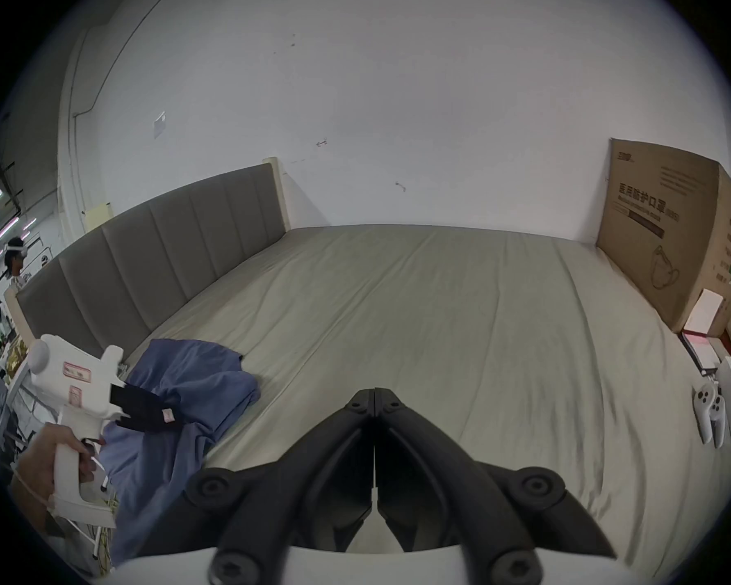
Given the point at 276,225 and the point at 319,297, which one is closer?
the point at 319,297

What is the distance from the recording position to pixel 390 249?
74.2cm

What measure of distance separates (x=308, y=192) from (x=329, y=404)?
3.235 ft

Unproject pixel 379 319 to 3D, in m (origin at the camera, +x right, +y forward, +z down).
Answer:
(0.026, 0.451, 0.053)

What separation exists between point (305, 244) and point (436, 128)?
68.3 centimetres

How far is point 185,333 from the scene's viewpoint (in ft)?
1.570

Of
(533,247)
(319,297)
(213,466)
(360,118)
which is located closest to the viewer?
(213,466)

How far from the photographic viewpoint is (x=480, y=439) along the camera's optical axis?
0.228 metres

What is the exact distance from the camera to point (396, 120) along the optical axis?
744 millimetres

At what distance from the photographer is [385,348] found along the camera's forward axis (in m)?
0.385

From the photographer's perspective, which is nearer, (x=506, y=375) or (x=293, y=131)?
(x=506, y=375)

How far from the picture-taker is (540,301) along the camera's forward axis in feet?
1.404

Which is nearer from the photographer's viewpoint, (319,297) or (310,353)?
(310,353)

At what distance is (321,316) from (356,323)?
0.262 ft

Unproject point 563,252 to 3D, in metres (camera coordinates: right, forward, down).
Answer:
(0.701, 0.624, -0.146)

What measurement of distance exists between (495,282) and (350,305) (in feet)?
1.162

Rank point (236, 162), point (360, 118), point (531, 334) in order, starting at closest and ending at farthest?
point (531, 334), point (360, 118), point (236, 162)

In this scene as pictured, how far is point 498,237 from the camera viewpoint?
757 millimetres

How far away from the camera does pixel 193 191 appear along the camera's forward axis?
0.596m

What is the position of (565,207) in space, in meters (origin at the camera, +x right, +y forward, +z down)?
(0.826, 0.685, -0.357)

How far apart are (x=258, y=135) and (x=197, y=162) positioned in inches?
22.26

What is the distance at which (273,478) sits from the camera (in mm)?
47

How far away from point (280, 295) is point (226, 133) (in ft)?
3.629
